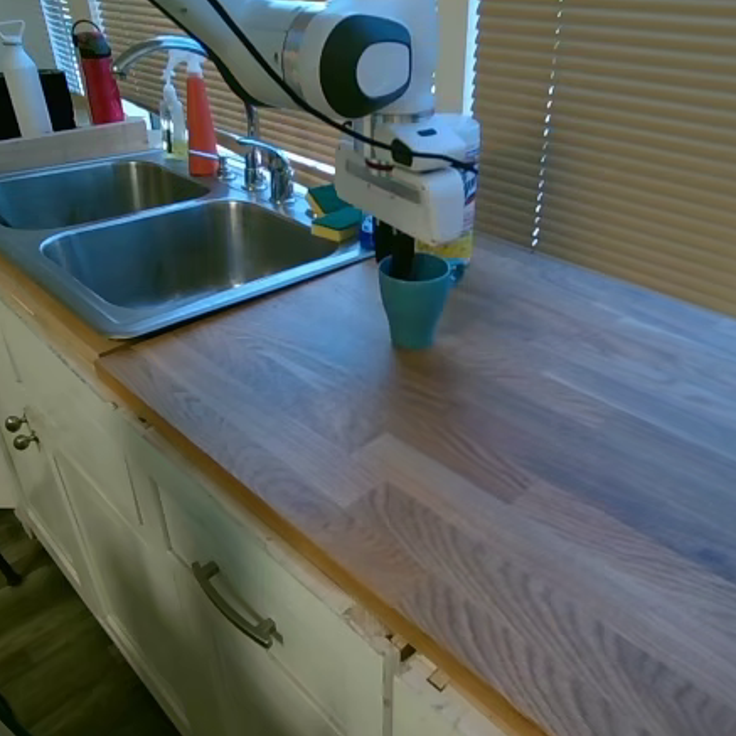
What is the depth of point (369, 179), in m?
0.74
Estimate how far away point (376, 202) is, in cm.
74.2
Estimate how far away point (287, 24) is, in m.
0.57
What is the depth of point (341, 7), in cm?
55.7
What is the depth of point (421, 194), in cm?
66.9
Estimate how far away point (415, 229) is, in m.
0.70
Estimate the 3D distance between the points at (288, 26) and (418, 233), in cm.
23.1
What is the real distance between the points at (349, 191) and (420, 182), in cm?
15.4
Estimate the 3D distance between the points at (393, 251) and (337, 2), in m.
0.27
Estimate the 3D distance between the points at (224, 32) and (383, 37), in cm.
14.6
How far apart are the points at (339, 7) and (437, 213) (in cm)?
20.2
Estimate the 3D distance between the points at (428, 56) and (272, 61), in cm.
15.2
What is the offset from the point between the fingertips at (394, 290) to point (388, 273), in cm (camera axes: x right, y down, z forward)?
-0.8, -1.9, -1.3
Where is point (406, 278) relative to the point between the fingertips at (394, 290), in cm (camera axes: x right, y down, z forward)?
1.4, -1.2, -1.7
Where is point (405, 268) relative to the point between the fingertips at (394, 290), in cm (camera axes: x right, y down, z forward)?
1.2, -2.2, -3.0
